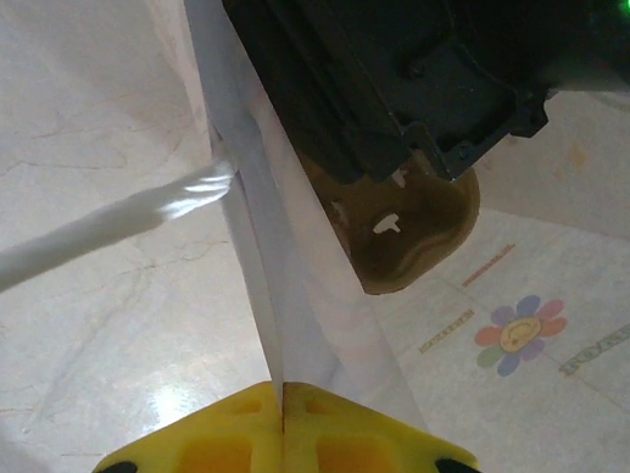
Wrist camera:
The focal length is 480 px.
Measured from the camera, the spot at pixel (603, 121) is 36.9 centimeters away.
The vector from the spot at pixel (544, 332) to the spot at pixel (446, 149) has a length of 35.4 centimeters.
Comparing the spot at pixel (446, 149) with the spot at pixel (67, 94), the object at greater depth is the spot at pixel (67, 94).
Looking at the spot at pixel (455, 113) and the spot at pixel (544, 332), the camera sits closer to the spot at pixel (455, 113).
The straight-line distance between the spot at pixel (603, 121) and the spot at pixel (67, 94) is 37.7 centimeters.
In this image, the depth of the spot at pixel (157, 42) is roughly 29.2 centimeters.
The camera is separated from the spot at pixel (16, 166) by 27.8 centimeters.
